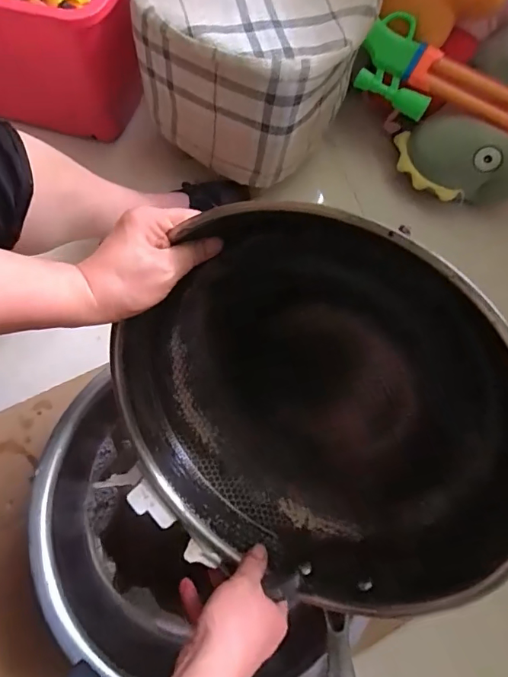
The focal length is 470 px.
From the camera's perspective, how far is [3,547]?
555mm

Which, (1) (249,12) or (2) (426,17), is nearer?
(1) (249,12)

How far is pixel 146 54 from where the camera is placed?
0.554 m

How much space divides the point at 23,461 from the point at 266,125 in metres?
0.524

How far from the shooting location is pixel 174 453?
0.473m

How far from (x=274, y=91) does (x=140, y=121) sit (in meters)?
0.345

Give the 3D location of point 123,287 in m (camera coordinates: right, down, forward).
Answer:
(-0.094, -0.037, 0.324)

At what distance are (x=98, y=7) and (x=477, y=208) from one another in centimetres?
61.4

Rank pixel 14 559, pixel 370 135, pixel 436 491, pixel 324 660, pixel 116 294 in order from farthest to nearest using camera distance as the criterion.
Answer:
pixel 370 135 > pixel 14 559 > pixel 324 660 > pixel 436 491 > pixel 116 294

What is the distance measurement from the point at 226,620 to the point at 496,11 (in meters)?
0.838

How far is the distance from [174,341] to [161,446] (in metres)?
0.106

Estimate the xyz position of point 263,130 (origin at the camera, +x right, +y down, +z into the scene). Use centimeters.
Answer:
(0.9, -26.2, 56.4)

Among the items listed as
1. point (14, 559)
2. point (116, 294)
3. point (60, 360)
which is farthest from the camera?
point (60, 360)

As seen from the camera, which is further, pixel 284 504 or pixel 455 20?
pixel 455 20

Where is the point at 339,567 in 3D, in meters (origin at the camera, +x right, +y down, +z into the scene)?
(0.071, 0.196, 0.429)

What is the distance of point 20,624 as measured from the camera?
1.687 ft

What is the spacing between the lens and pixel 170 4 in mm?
492

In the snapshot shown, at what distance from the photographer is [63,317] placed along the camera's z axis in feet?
1.020

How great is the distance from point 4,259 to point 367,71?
626 mm

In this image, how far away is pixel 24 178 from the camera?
392 millimetres

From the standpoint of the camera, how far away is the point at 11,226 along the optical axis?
0.392 metres

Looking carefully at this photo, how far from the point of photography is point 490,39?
735 millimetres

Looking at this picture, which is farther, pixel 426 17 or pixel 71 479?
pixel 426 17
